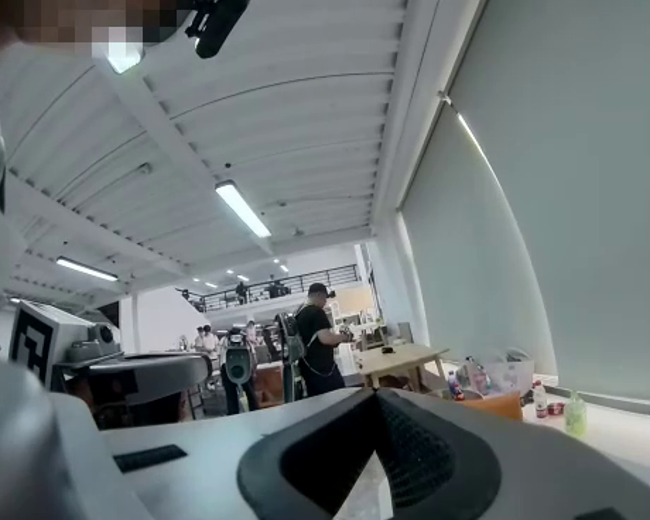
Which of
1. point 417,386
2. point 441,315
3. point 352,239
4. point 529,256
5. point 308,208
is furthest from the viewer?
point 352,239

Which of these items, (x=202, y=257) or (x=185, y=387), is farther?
(x=202, y=257)

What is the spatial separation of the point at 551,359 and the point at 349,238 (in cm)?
357.5

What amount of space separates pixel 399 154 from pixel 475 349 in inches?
80.78

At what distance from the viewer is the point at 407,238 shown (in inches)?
109.37

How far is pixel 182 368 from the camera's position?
0.15m

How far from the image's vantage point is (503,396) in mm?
624

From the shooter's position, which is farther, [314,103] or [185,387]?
[314,103]

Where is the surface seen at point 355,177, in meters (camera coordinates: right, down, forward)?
(0.363, -1.073, 2.682)

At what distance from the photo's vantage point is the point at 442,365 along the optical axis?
79.91 inches

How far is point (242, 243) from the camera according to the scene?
4.02 metres

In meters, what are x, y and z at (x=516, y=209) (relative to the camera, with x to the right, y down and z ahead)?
(1.013, -0.310, 0.862)

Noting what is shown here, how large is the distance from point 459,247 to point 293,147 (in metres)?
1.86

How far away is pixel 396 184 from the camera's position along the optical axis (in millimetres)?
2434

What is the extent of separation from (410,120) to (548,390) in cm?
229.7

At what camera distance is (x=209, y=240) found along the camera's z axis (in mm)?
3654

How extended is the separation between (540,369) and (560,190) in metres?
1.02

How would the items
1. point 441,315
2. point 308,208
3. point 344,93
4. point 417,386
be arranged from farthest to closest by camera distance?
point 308,208 → point 417,386 → point 441,315 → point 344,93

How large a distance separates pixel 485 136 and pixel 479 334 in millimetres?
1461

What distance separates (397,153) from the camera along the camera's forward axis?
2.05 metres

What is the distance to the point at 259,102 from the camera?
62.25 inches

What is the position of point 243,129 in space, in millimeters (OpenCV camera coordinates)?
(-762, -1170, 1804)

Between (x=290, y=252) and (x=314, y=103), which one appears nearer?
(x=314, y=103)
